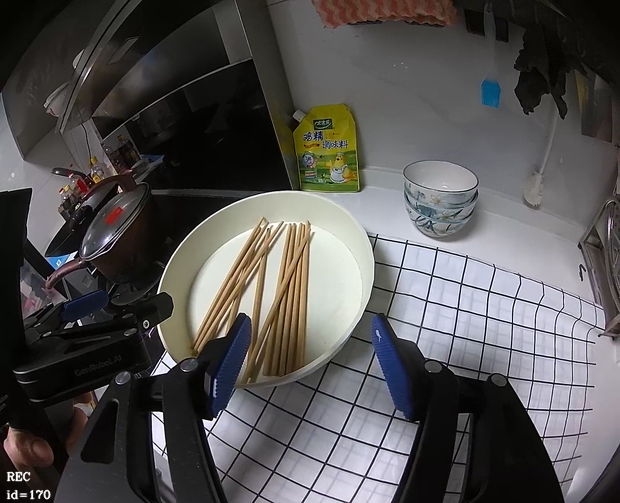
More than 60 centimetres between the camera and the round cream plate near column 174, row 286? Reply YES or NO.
NO.
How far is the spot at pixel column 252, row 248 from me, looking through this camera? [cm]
36.9
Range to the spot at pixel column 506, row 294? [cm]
25.8
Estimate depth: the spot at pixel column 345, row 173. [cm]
43.9
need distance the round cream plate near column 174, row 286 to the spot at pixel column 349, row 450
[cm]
32.6
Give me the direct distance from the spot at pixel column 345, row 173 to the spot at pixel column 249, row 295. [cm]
29.1
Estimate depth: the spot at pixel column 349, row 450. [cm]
20.0
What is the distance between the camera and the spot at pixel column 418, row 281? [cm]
31.1
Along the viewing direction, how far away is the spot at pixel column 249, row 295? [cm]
32.3
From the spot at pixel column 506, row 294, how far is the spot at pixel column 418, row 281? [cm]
14.3
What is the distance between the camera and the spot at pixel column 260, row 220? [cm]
39.5
